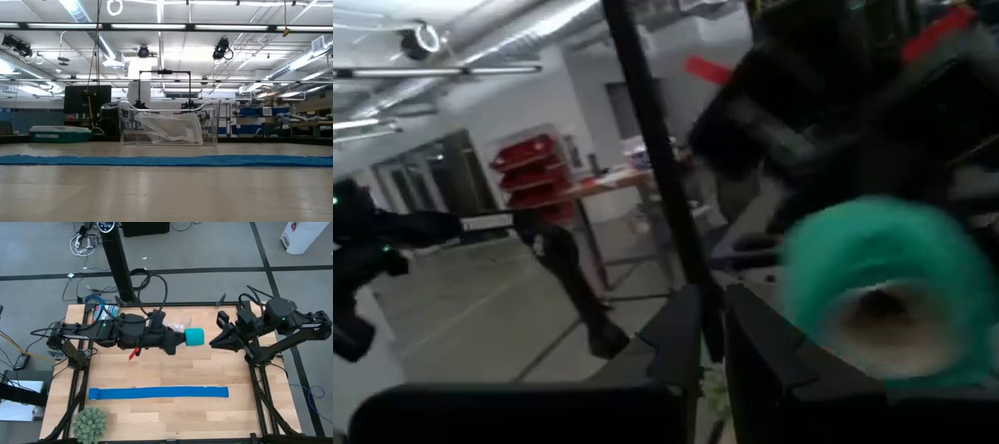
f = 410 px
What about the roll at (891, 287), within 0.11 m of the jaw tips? Yes
